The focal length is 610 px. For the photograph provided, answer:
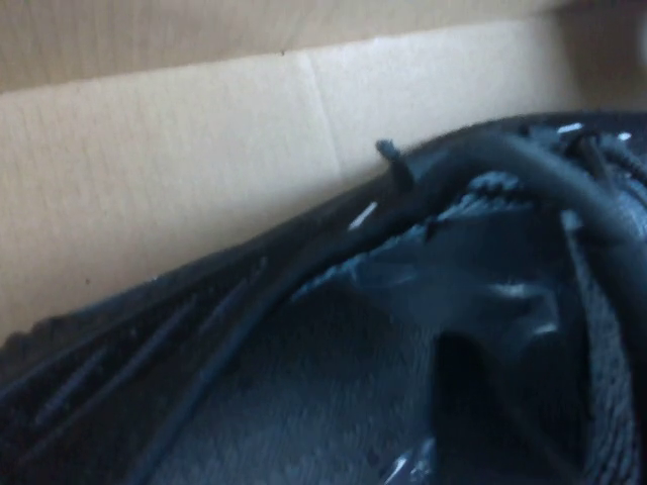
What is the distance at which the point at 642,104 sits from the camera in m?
0.22

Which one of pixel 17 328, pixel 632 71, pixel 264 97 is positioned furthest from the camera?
pixel 632 71

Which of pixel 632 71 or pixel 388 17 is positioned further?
pixel 632 71

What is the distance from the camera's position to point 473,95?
199 mm

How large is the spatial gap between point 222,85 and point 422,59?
64 mm

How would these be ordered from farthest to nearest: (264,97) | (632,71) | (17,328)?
1. (632,71)
2. (264,97)
3. (17,328)

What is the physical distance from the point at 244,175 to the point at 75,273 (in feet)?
0.17

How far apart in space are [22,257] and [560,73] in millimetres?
178

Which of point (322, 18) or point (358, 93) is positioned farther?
point (358, 93)

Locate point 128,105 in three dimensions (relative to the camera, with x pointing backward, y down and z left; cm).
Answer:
(-16.2, -4.0, 5.0)

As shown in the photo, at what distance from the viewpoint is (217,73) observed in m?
0.17

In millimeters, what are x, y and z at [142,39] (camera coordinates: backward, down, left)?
(-146, -51, 42)

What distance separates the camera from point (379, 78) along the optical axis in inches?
7.36

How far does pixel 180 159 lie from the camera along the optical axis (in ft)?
0.55

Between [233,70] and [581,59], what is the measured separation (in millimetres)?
124

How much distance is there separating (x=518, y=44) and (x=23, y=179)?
0.516 ft

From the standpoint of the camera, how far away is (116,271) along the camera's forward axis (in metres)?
0.16

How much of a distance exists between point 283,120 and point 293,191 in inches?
0.81

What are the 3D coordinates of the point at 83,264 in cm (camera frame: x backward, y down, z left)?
(-15.7, 0.2, 6.0)

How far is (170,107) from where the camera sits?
0.17m

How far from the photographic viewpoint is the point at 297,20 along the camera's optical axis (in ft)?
0.51

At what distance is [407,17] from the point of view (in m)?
0.17

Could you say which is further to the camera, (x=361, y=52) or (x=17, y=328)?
(x=361, y=52)
